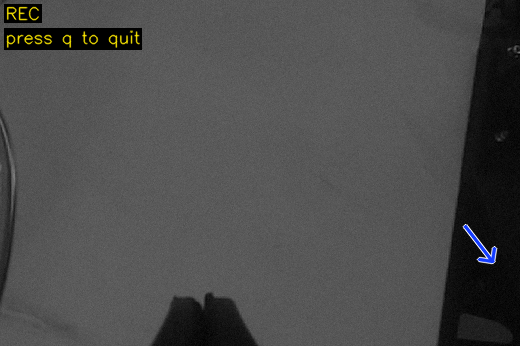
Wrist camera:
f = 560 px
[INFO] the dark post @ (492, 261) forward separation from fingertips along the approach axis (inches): 8.6
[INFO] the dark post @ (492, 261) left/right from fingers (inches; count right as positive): 7.3
